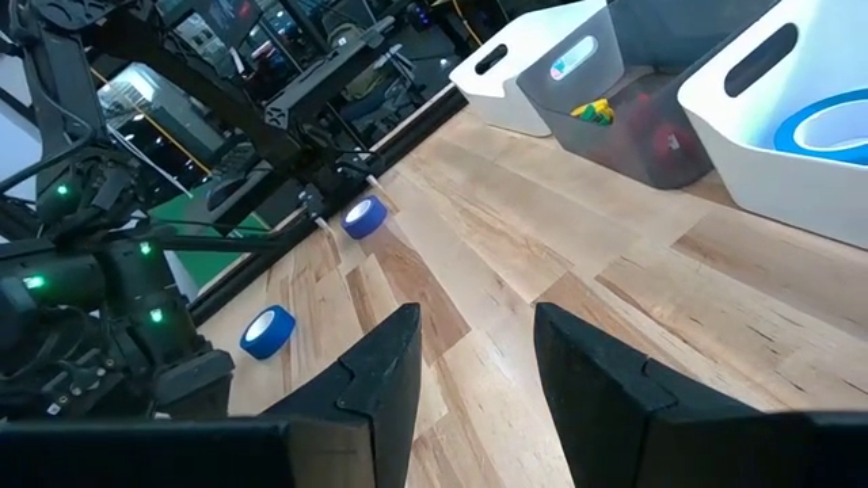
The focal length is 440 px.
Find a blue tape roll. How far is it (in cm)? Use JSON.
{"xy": [269, 330], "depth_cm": 49.3}
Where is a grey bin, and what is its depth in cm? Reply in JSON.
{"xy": [670, 33], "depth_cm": 39.2}
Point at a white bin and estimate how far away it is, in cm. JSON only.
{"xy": [794, 63], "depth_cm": 26.1}
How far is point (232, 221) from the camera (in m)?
1.079
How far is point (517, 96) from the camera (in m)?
0.456
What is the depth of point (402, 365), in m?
0.077
